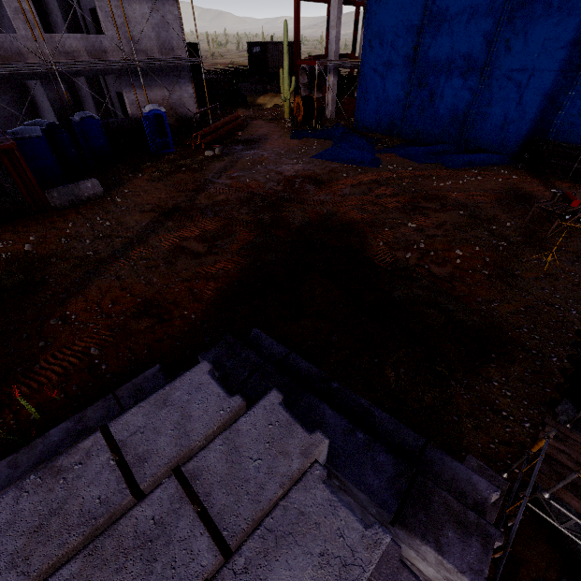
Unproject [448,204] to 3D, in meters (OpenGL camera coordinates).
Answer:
(6.47, 3.53, -12.17)

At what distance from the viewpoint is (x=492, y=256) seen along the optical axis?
30.3ft

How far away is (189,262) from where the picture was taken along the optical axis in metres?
9.37

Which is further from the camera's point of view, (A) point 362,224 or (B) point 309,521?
(A) point 362,224

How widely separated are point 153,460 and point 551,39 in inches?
840

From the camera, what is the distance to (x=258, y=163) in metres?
16.7

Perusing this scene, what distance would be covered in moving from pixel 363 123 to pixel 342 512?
2460 centimetres

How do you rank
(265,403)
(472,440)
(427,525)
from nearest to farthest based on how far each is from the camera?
(265,403), (427,525), (472,440)

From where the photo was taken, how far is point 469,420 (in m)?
5.30

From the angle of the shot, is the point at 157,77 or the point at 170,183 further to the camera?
the point at 157,77

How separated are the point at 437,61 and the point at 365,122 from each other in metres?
5.59

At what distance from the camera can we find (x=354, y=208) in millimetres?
12111

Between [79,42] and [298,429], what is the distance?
22.6 metres

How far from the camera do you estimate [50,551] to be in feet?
5.52

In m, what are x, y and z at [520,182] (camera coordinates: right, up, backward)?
(10.81, 5.06, -13.92)

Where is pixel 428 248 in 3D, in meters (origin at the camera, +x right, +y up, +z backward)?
(4.48, 1.37, -9.64)

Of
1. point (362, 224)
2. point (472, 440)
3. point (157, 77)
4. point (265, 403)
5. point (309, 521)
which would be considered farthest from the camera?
point (157, 77)

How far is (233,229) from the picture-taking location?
10.9m

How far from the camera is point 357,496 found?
3290mm

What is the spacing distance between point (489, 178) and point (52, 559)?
18.2 meters

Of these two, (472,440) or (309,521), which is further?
(472,440)

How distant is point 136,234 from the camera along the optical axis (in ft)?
34.6

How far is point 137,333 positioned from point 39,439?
8.56ft
